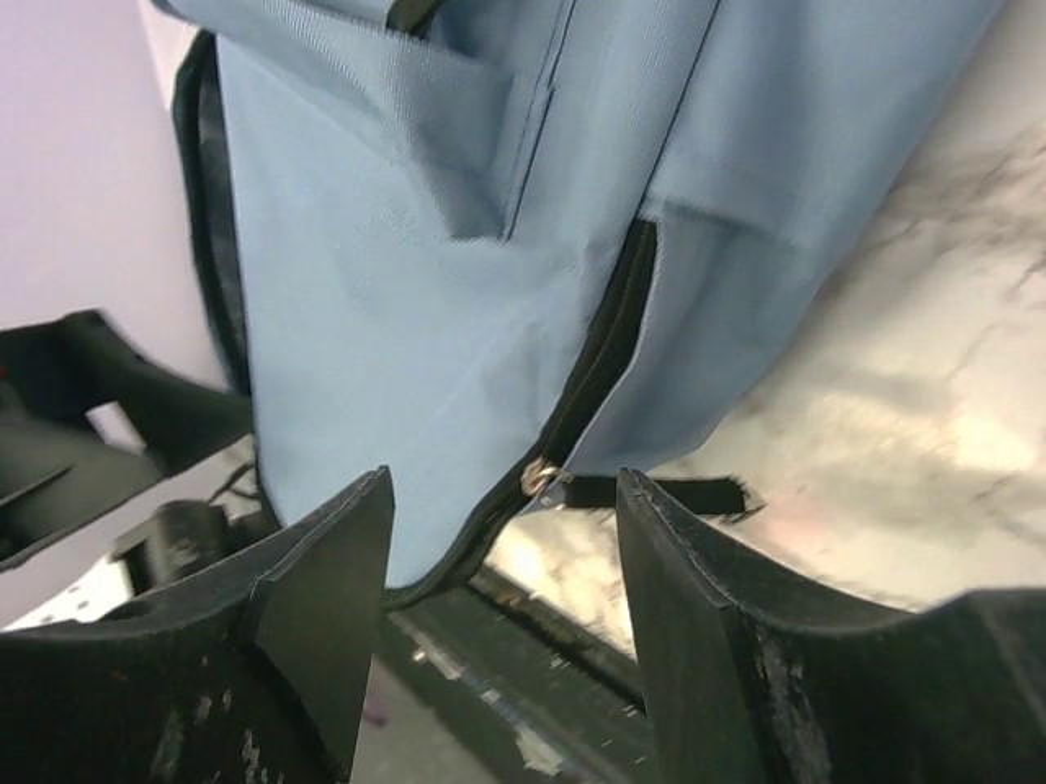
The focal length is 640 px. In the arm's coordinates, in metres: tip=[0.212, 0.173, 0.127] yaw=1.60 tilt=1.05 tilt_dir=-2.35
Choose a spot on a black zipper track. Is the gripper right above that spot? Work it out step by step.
Black zipper track: pixel (608, 350)
Where the gripper would land: (677, 432)
Gap right in the image ≈ 0.002 m
Gap up in the image ≈ 0.028 m
Image right, in the arm's axes = (cos(yaw), sin(yaw)) = (cos(1.60), sin(1.60)) = (-0.029, 1.000)
Image up, in the arm's axes = (-sin(yaw), cos(yaw)) = (-1.000, -0.029)
Move = gap right × image right + gap up × image up = 0.002 × (-0.029, 1.000) + 0.028 × (-1.000, -0.029) = (-0.028, 0.001) m
New position = tip + move = (0.212, 0.173) + (-0.028, 0.001) = (0.184, 0.174) m
Distance to move = √((-0.028)² + 0.001²) = 0.028 m
Lined up (within 0.02 m)? 0.028 ≥ 0.02, so no
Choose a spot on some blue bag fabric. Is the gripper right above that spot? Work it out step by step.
Blue bag fabric: pixel (540, 227)
Where the gripper would land: (677, 432)
Gap right in the image ≈ -0.021 m
Gap up in the image ≈ 0.060 m
Image right, in the arm's axes = (cos(yaw), sin(yaw)) = (cos(1.60), sin(1.60)) = (-0.029, 1.000)
Image up, in the arm's axes = (-sin(yaw), cos(yaw)) = (-1.000, -0.029)
Move = gap right × image right + gap up × image up = -0.021 × (-0.029, 1.000) + 0.060 × (-1.000, -0.029) = (-0.059, -0.023) m
New position = tip + move = (0.212, 0.173) + (-0.059, -0.023) = (0.153, 0.150) m
Distance to move = √((-0.059)² + (-0.023)²) = 0.063 m
Lined up (within 0.02 m)? 0.063 ≥ 0.02, so no
